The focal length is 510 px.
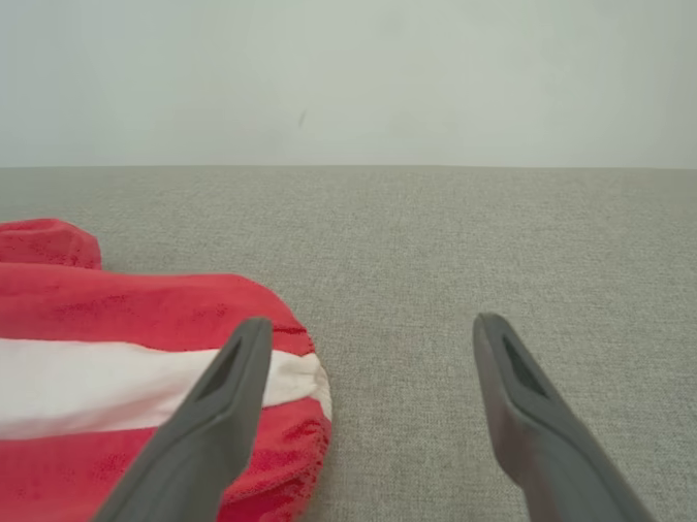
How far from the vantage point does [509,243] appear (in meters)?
0.31

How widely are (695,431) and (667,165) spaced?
0.49 meters

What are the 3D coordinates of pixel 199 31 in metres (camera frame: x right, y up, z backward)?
(-0.161, 0.250, -0.597)

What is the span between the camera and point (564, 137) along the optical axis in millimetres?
581

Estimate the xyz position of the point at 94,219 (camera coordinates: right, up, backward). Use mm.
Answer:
(-172, 28, -363)

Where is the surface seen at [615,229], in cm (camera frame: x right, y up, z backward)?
(17.5, 2.1, -32.1)

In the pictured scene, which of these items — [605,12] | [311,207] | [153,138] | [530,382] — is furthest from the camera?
[153,138]

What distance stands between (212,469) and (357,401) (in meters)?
0.13

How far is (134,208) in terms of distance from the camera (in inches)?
14.73

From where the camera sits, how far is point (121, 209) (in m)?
0.38

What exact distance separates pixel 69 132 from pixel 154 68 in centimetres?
14.9

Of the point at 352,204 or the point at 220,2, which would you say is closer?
the point at 352,204

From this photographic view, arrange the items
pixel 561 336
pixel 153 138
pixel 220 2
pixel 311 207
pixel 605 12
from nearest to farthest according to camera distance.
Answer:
pixel 561 336
pixel 311 207
pixel 605 12
pixel 220 2
pixel 153 138

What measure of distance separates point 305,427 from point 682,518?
0.14 meters

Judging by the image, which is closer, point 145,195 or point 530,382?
point 530,382

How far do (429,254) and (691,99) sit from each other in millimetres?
443

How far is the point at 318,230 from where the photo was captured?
330 mm

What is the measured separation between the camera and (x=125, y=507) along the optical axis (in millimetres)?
67

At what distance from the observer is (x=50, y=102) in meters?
0.66

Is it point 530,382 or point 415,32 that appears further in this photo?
point 415,32

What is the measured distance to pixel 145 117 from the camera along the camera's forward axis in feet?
2.14

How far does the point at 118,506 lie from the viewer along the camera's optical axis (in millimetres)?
67

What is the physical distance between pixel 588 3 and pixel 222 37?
387 millimetres
